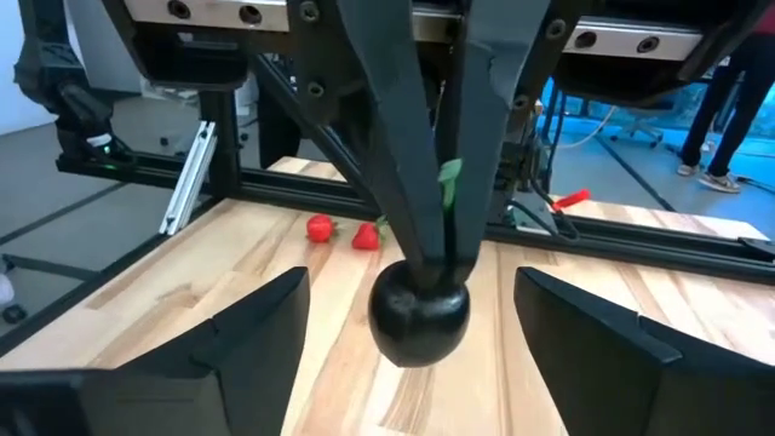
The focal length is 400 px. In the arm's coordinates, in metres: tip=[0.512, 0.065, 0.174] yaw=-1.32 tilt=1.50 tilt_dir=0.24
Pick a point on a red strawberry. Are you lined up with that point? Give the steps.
Red strawberry: pixel (321, 228)
Where the gripper would land if it went straight down: (423, 281)
Gap right in the picture ≈ -0.073 m
Gap up in the picture ≈ 0.318 m
Picture right, in the arm's axes = (cos(yaw), sin(yaw)) = (cos(-1.32), sin(-1.32)) = (0.248, -0.969)
Picture up, in the arm's axes = (-sin(yaw), cos(yaw)) = (0.969, 0.248)
Move = gap right × picture right + gap up × picture up = -0.073 × (0.248, -0.969) + 0.318 × (0.969, 0.248) = (0.290, 0.150) m
Target = tip + move = (0.512, 0.065) + (0.290, 0.150) = (0.802, 0.215) m
Distance to move = √(0.290² + 0.150²) = 0.326 m
Lined up (within 0.02 m)? 0.326 ≥ 0.02, so no
